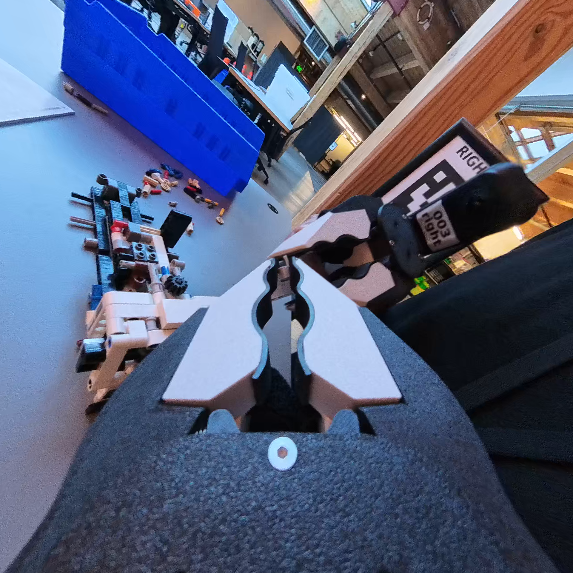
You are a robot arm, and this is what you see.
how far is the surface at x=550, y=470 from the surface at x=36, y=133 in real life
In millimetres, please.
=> 496 millimeters
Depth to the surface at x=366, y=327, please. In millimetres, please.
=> 87 millimeters
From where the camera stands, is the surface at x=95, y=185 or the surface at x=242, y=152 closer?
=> the surface at x=95, y=185
